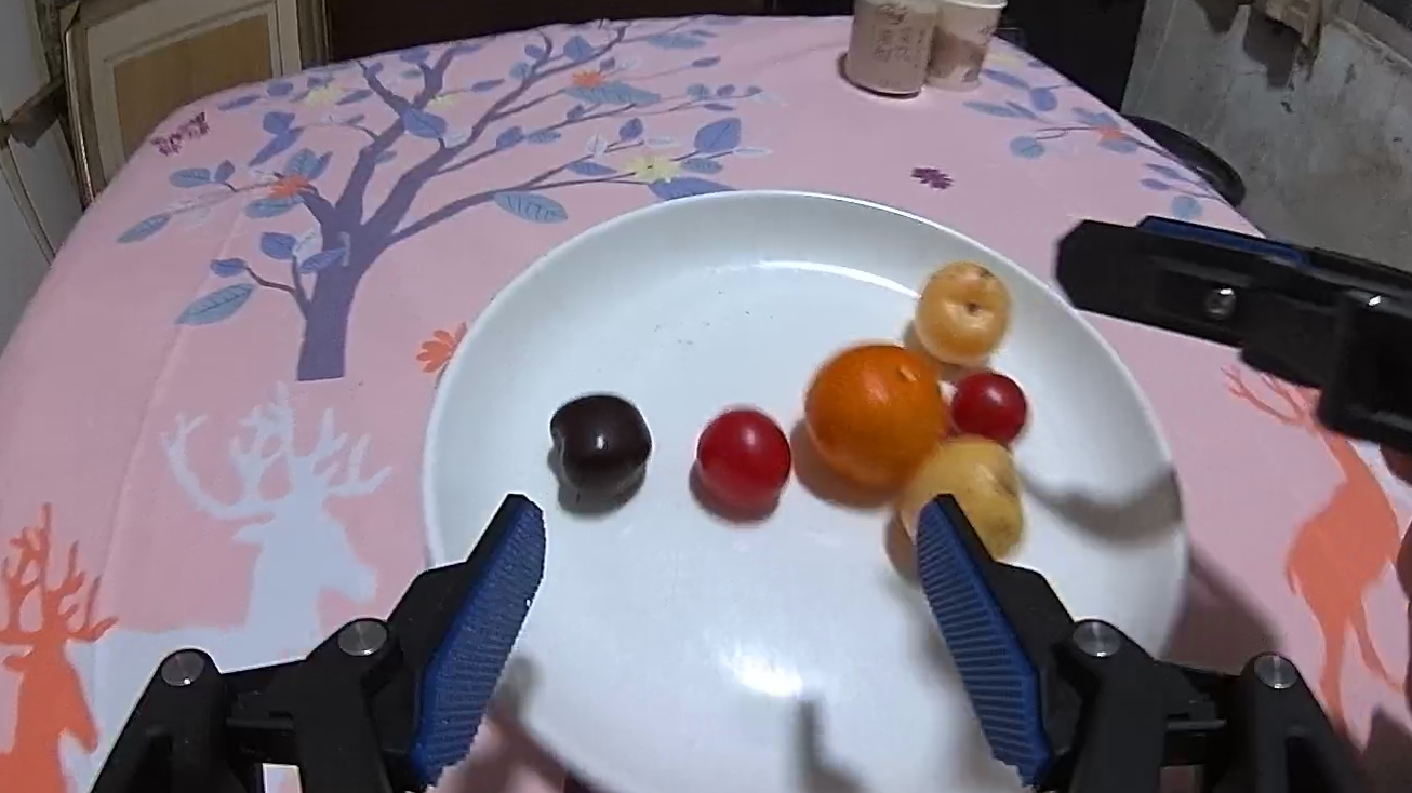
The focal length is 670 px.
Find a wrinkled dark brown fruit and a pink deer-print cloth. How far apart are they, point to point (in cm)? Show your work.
Wrinkled dark brown fruit: pixel (603, 445), depth ≈ 19.6 cm
Pink deer-print cloth: pixel (195, 445), depth ≈ 20.3 cm
Gap in the image plane ≈ 17.9 cm
Depth gap = 20.3 − 19.6 = 0.7 cm
Total distance = √(gap in the image plane² + depth gap²) = √(17.9² + 0.7²) = 17.9 cm
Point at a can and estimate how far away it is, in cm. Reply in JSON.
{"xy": [891, 5], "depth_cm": 44.3}
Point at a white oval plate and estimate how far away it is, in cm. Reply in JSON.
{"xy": [759, 684], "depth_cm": 17.1}
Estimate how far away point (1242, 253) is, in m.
0.094
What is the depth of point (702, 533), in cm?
20.6
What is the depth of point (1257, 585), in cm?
19.9
